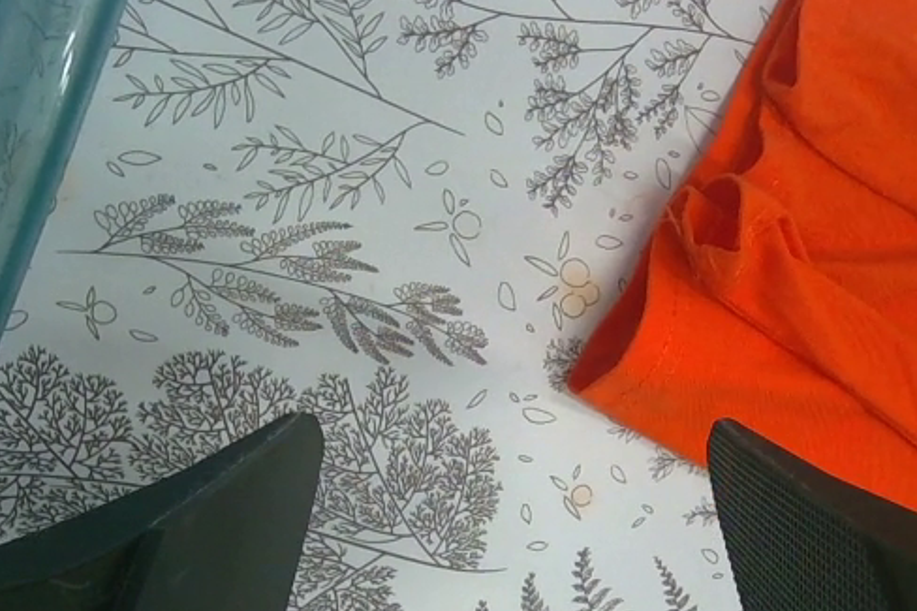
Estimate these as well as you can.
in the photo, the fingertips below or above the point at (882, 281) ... below
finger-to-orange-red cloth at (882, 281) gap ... 17.3 cm
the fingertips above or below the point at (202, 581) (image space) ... above
